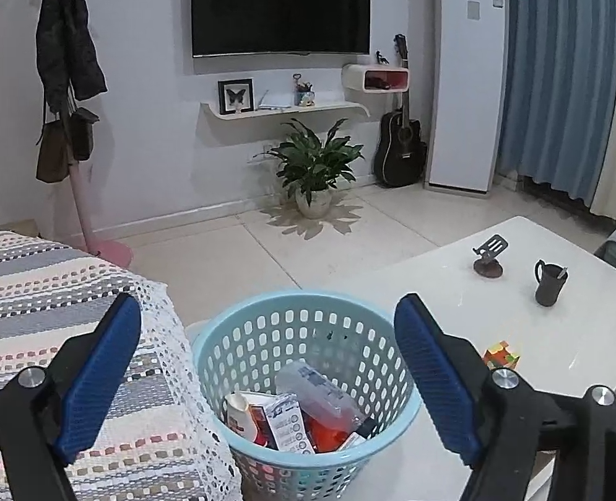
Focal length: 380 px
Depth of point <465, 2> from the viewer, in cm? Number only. 184.0
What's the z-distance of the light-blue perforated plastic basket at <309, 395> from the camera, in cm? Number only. 49.9
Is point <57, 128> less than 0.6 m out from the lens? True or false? False.
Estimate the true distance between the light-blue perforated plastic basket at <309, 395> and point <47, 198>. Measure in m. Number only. 1.748
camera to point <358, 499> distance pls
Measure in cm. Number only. 48.4
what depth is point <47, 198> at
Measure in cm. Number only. 158.0
